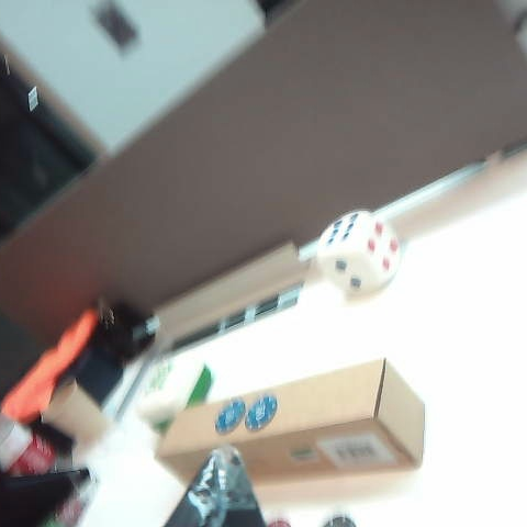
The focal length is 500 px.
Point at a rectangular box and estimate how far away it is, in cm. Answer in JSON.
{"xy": [350, 419], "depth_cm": 40.4}
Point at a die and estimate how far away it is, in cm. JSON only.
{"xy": [358, 255], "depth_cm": 62.1}
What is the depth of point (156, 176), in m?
0.85
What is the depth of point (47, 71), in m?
2.17
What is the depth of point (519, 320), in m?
0.47
